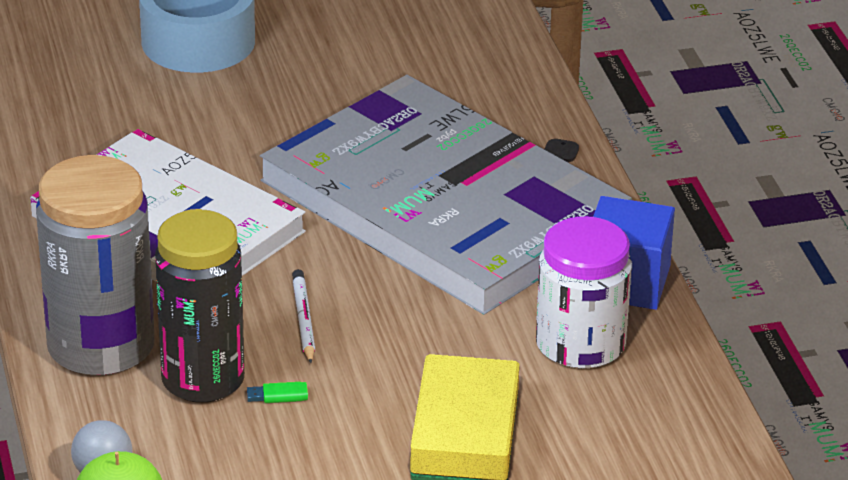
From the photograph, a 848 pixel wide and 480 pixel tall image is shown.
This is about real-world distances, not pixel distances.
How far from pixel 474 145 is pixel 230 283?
352 millimetres

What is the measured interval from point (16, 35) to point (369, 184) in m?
0.40

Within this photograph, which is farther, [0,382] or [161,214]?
[0,382]

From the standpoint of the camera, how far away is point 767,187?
380.9 cm

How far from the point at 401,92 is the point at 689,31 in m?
1.79

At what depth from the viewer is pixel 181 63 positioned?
8.003ft

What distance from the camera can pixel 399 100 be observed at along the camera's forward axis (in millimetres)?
2369

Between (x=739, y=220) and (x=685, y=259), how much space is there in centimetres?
11.6

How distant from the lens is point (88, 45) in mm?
2475

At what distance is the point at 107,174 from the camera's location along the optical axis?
81.15 inches

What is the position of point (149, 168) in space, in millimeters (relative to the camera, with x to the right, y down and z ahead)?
(-219, -57, 2295)

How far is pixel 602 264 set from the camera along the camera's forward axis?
207.2 cm

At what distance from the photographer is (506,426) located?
2.02 m

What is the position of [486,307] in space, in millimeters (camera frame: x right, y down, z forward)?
(47, 51, 2181)

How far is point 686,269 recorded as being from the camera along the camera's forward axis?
3.66 meters

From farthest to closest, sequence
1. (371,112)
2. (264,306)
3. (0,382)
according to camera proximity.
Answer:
(0,382)
(371,112)
(264,306)

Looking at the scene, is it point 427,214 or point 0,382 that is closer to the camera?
point 427,214

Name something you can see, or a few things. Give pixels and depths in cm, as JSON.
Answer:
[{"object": "book", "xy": [435, 189], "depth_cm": 226.8}, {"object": "jar", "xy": [95, 265], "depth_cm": 204.7}]
